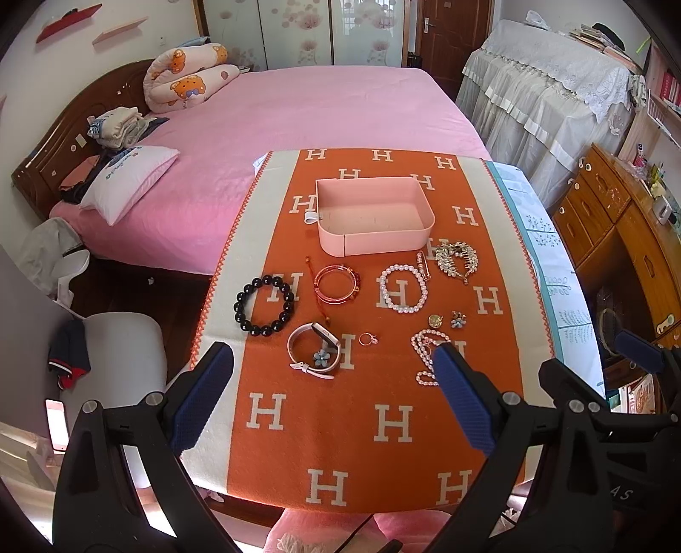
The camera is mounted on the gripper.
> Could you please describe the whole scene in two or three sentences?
This is a bedroom with a large bed covered in pink bedding, a wooden desk with drawers on the right and a white chair on the left. In front of the bed is a table covered with an orange and cream cloth patterned with the letter H. Various pieces of jewellery and an open pink container are laid out on the cloth, and dark robotic or hand-held grippers reach in from the lower edge.
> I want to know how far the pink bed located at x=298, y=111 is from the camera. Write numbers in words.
one hundred four centimetres
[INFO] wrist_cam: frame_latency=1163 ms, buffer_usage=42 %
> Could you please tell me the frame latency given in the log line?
The frame latency is 1163 ms.
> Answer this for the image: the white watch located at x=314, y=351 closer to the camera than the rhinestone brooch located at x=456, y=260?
yes
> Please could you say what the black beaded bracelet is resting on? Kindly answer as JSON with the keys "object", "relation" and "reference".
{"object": "black beaded bracelet", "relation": "on", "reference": "patterned cloth"}
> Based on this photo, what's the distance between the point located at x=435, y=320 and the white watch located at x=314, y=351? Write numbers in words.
seventeen centimetres
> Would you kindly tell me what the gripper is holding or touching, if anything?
The gripper does not appear to be holding anything.
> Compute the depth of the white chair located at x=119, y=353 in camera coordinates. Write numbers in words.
forty-nine centimetres
